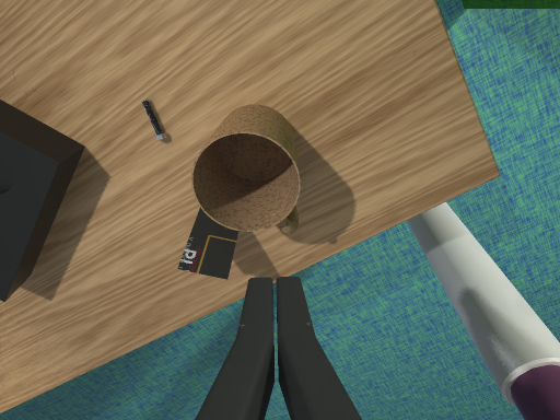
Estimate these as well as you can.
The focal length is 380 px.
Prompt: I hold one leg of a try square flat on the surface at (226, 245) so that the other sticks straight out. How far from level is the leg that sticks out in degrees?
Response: 12

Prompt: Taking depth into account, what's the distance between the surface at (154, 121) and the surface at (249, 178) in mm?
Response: 94

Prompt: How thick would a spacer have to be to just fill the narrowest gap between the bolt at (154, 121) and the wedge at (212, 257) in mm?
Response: 73

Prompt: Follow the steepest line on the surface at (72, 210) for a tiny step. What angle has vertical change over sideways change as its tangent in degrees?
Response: 0

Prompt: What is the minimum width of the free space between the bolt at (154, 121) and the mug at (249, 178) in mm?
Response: 43

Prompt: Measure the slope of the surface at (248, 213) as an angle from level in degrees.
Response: 89

